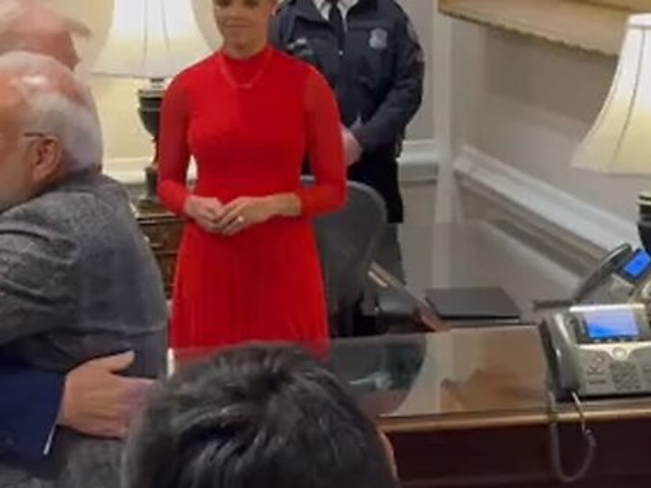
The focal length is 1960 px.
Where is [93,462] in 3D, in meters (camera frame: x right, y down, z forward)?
(-0.32, 0.30, 2.67)

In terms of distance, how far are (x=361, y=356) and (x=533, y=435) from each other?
0.52 m

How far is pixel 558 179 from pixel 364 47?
32.3 inches

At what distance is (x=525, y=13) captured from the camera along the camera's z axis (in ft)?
18.6

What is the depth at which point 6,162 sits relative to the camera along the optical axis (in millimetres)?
2600

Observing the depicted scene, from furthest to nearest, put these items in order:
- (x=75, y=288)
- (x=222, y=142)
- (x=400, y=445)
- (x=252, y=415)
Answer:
1. (x=222, y=142)
2. (x=400, y=445)
3. (x=75, y=288)
4. (x=252, y=415)

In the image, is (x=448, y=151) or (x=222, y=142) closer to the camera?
(x=222, y=142)

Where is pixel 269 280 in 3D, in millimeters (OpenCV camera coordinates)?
(-140, 92, 4933)

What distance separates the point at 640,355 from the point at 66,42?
5.45 ft

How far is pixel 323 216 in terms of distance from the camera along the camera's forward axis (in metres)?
5.31

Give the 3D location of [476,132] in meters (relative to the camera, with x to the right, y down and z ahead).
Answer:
(0.51, -0.38, 6.78)

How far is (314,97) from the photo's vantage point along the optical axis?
495 centimetres

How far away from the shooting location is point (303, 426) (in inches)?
63.5

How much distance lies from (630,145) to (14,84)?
1.69m

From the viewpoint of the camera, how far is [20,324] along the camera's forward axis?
257cm

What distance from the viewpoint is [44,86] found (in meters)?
2.61

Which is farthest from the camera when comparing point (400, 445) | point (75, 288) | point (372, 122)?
point (372, 122)

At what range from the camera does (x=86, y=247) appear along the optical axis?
2.59 meters

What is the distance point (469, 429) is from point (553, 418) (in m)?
0.17

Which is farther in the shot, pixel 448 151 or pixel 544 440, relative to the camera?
pixel 448 151

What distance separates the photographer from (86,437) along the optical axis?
2.66m

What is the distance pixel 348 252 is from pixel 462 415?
1509 millimetres
